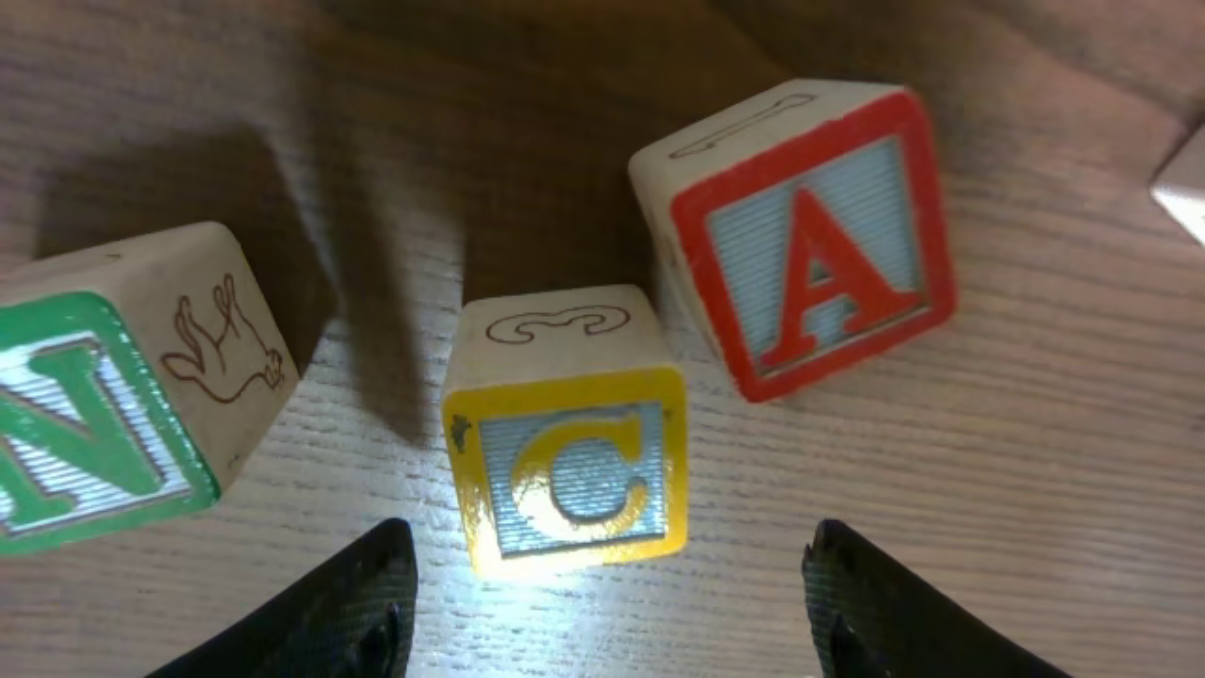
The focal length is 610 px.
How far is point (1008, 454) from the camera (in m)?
0.126
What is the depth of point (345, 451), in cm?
10.7
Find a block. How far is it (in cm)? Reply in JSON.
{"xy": [787, 191], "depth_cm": 6.6}
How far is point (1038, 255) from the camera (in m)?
0.108
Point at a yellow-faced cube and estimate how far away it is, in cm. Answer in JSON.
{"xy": [562, 387], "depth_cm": 7.3}
